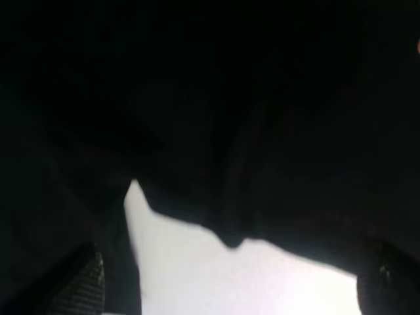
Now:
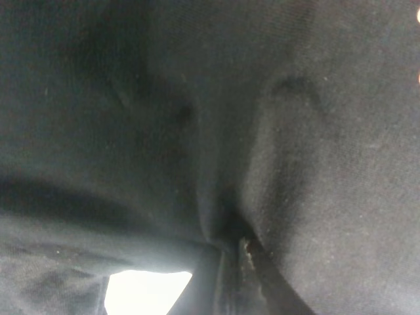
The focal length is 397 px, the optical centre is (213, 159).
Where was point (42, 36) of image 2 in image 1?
out of view
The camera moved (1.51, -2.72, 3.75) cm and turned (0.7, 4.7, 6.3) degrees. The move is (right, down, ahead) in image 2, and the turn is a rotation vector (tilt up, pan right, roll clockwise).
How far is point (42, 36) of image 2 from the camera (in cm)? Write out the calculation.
In image 1: out of view, so can't triangulate
Estimated depth: about 9.8 cm
